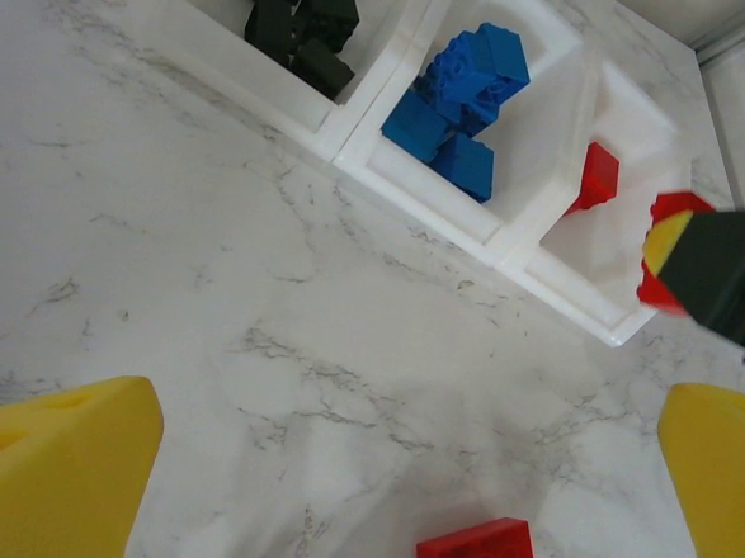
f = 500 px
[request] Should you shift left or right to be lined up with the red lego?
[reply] Right.
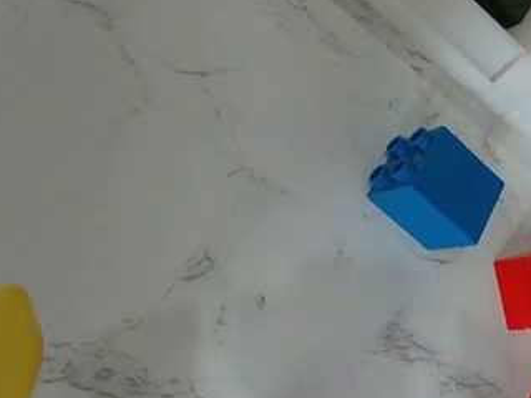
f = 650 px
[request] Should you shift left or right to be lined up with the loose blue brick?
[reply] Right.
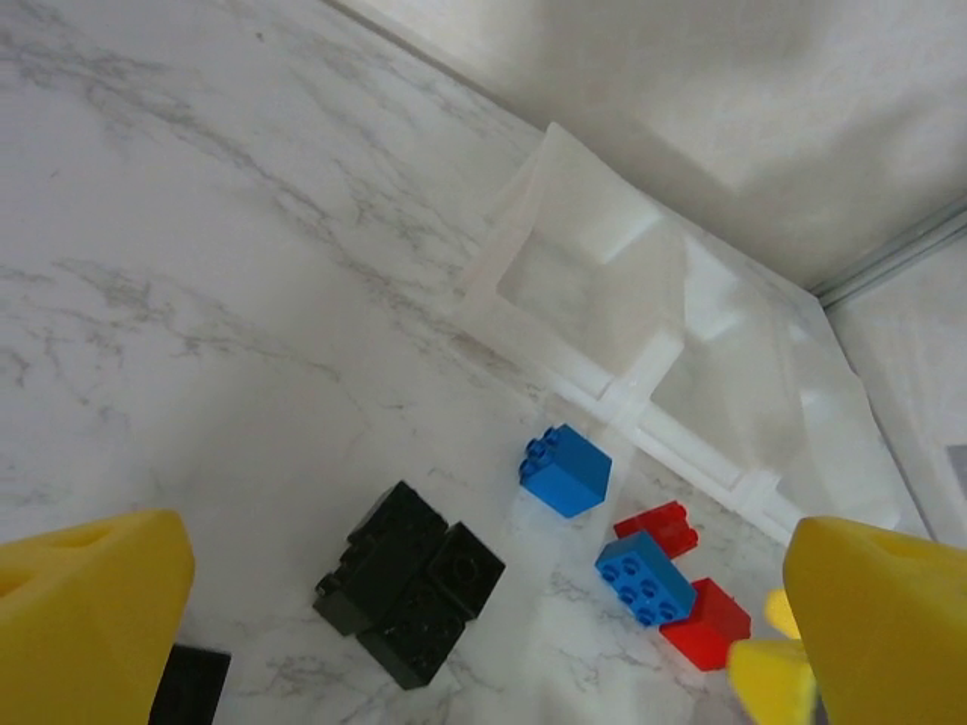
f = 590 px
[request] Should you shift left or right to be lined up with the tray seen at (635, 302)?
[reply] Right.
